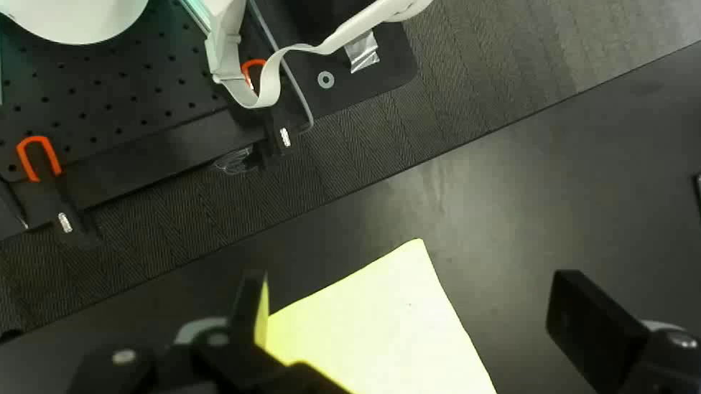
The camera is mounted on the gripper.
### Depth to the spot at pixel <699, 7>, please.
About 1781 millimeters

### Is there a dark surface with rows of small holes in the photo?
Yes, a dark surface with rows of small holes is visible.

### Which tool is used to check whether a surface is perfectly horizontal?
A spirit level.

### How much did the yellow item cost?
The price of the yellow item cannot be determined from the photo.

### From the camera's point of view, is the spot at pixel <159, 309> or the towel seen at <380, 326> farther away?
The towel seen at <380, 326>

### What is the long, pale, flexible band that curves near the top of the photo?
A white strap.

